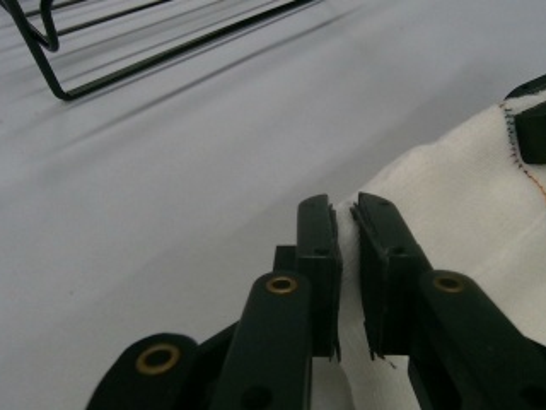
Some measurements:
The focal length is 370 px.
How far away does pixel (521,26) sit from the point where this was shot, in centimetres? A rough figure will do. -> Roughly 29 centimetres from the viewpoint.
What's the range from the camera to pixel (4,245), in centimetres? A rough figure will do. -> 15 centimetres, roughly.
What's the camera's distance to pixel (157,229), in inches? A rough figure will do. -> 6 inches, roughly.
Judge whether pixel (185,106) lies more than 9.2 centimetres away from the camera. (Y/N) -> Y
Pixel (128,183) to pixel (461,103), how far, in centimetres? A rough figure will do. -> About 20 centimetres.
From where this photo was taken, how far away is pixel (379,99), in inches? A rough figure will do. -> Approximately 9 inches.
